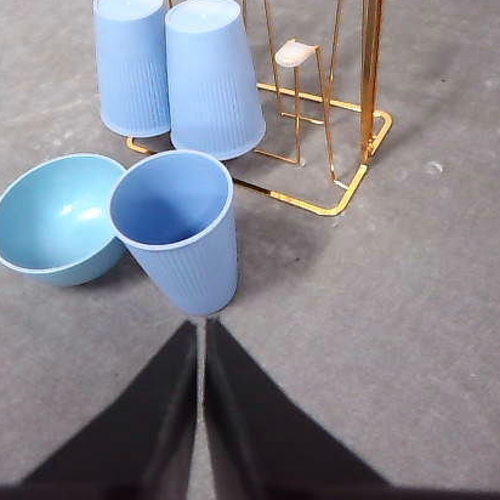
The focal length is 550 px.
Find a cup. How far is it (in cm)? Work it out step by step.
Location: (177, 228)
Edges: (169, 152), (177, 307)
Span in pixels = sqrt((177 - 169)^2 + (307 - 152)^2) = 155 px
Physical span ≈ 11.3 cm
Distance = focal length * physical span / span in pixels = 550 * 11.3 / 155 = 40.1 cm
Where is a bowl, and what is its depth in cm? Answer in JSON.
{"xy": [54, 219], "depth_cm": 47.7}
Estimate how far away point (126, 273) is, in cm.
44.7
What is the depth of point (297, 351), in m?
0.38
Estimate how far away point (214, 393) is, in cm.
10.0
